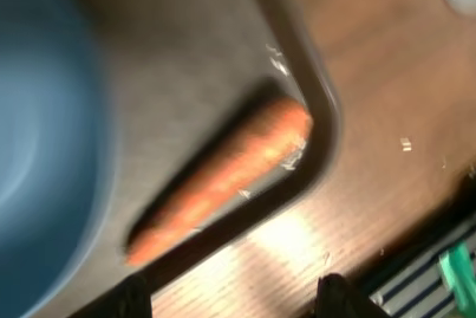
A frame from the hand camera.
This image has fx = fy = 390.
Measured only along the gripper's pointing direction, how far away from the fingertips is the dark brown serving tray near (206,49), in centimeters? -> It's 14.0 centimeters.
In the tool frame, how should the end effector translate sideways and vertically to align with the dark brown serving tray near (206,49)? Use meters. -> The gripper should go 0.013 meters to the left and 0.034 meters up.
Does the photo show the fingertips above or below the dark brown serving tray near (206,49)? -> In the photo, the fingertips are below the dark brown serving tray near (206,49).
